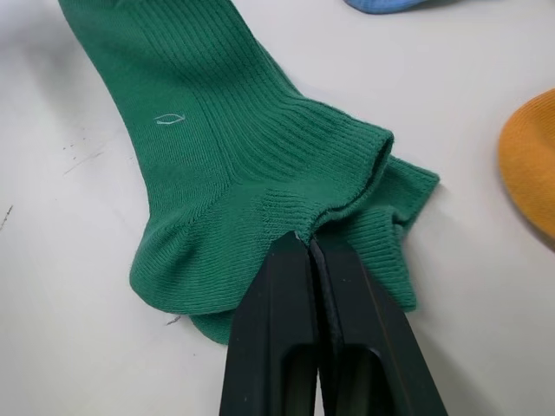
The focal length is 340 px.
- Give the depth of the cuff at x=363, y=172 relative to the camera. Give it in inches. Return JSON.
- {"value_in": 4.3}
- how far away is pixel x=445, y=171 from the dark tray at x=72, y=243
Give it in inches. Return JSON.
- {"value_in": null}
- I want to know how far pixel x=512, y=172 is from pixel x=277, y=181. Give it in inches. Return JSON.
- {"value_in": 3.2}
